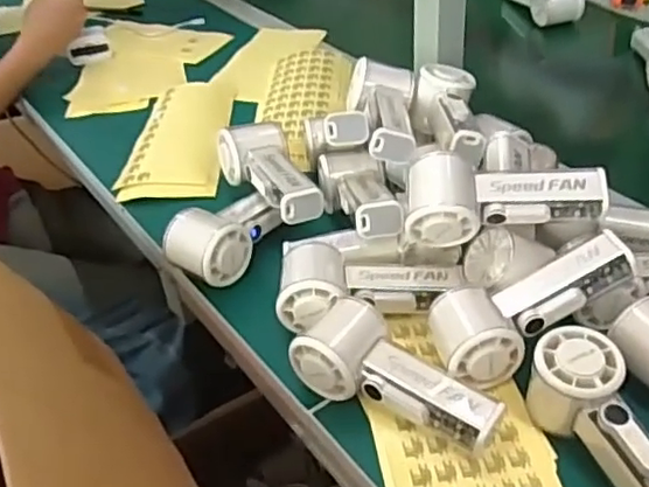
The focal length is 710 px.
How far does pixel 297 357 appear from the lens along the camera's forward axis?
20.06 inches

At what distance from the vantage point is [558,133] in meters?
1.82

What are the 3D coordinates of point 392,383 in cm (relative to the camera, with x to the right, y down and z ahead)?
(4.7, 9.7, 48.7)

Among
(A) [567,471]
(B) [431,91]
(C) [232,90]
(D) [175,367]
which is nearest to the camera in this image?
(A) [567,471]

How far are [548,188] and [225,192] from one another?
352 mm

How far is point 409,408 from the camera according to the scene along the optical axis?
48.2 cm

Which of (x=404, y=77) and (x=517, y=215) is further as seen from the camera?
(x=404, y=77)

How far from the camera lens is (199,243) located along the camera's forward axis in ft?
1.99

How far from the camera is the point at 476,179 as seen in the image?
54.7 centimetres

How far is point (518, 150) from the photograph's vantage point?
1.989 ft

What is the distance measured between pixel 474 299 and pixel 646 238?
7.08 inches

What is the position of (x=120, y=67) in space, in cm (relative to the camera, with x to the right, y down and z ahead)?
(-29.0, -25.1, 102.8)

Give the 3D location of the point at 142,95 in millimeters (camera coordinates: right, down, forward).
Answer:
(-239, -195, 948)

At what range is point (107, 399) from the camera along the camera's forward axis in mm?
563

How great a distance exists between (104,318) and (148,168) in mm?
333

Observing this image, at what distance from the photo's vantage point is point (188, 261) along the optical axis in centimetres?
60.9

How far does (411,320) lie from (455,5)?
0.36 m

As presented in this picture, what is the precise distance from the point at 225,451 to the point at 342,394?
1.804ft

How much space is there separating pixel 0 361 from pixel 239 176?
0.30 meters

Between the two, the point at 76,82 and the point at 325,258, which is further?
the point at 76,82

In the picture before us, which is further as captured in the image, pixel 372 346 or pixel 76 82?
pixel 76 82

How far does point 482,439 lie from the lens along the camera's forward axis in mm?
456

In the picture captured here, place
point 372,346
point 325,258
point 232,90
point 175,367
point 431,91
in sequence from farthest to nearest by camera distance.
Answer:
point 175,367, point 232,90, point 431,91, point 325,258, point 372,346
